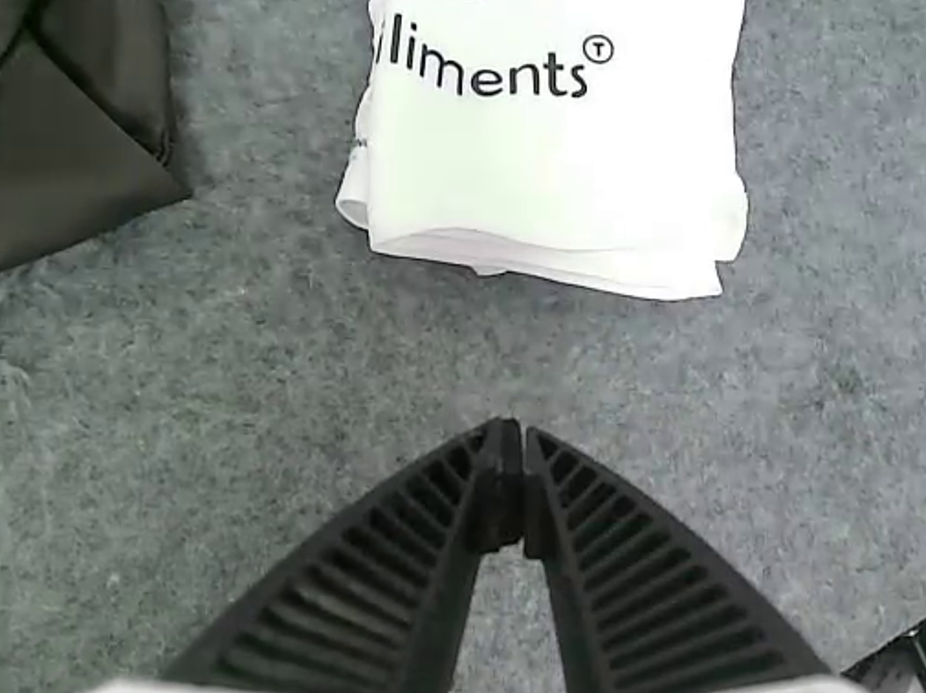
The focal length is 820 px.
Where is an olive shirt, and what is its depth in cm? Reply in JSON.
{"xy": [59, 72], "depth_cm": 25.3}
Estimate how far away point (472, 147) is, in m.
0.288
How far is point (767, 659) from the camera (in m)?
0.085
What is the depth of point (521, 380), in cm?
30.5
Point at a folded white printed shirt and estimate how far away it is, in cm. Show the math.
Position in the image: (565, 127)
Opposite edges: (372, 56), (734, 107)
Apparent size = √((734 - 372)² + (107 - 56)²) = 366 px
Real size ≈ 14.1 cm
Depth = focal length · real size / apparent size = 820 · 14.1 / 366 = 31.6 cm
